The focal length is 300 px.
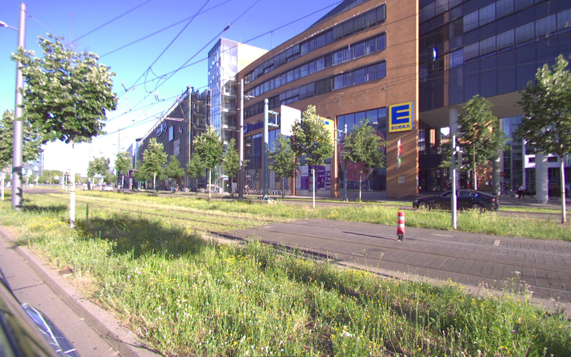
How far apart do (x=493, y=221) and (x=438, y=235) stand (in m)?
4.18

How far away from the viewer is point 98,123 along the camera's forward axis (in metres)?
8.54

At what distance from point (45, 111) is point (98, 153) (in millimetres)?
46572

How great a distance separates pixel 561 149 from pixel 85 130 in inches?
684

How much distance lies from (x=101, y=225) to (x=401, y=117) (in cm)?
3049

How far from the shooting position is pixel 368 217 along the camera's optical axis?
1324 centimetres

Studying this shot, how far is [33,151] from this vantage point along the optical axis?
16.8 m

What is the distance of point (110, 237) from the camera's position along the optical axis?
802 centimetres

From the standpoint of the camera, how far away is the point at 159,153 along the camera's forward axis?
33116mm

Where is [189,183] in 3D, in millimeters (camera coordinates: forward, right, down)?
(71915, -22278, 1287)

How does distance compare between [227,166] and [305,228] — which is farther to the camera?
[227,166]

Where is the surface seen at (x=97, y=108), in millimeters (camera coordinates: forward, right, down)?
(8498, -5242, -1929)

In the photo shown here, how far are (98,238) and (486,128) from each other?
2451 cm

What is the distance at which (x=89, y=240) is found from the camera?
7.00 meters

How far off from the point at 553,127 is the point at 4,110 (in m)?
25.4

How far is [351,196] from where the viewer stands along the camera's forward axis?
36938mm

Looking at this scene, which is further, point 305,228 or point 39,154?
point 39,154

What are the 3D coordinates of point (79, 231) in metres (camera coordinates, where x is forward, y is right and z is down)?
(8.02, -5.46, 1.40)

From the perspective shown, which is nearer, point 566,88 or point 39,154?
point 566,88

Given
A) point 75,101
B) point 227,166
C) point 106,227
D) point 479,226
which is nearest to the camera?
point 75,101

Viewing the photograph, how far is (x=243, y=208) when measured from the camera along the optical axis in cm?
1853

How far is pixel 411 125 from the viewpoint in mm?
31735

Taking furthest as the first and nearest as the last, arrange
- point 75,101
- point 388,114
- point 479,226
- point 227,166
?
1. point 227,166
2. point 388,114
3. point 479,226
4. point 75,101
